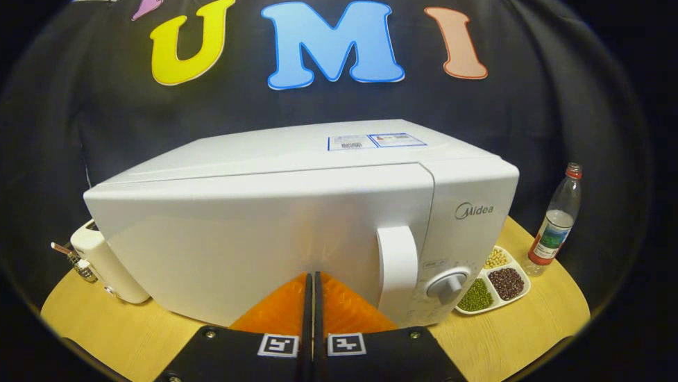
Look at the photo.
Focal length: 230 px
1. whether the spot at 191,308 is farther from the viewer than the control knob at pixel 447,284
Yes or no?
yes
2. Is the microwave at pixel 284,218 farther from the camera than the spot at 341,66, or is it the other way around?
spot at 341,66
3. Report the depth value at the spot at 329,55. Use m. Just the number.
0.47
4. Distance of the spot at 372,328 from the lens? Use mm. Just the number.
83
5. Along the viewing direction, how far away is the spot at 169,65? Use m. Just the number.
0.43
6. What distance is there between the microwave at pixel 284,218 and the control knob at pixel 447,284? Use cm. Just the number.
15
